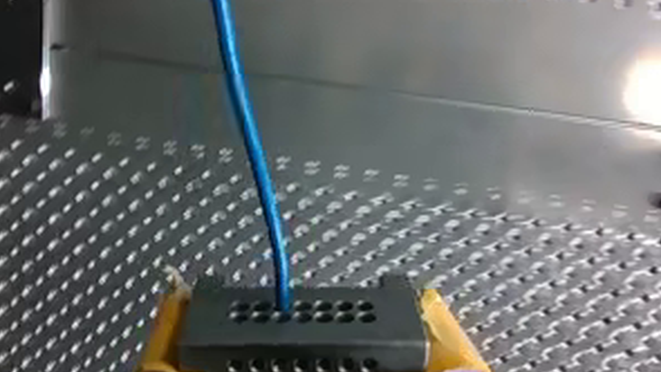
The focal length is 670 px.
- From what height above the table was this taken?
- 443 millimetres.
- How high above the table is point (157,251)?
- 0 millimetres.
